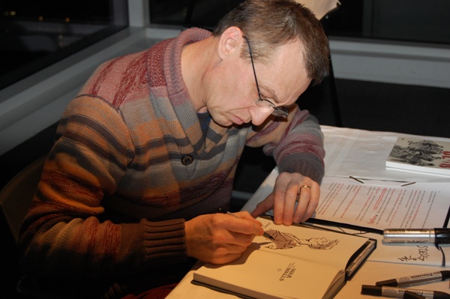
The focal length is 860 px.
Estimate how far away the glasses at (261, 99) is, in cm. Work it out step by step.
Edge pixels: (243, 37), (287, 117)
Actual size ≈ 15.4 cm
Size in pixels = √((287 - 243)² + (117 - 37)²) = 91 px
Distance = focal length · actual size / size in pixels = 860 · 15.4 / 91 = 145.5 cm
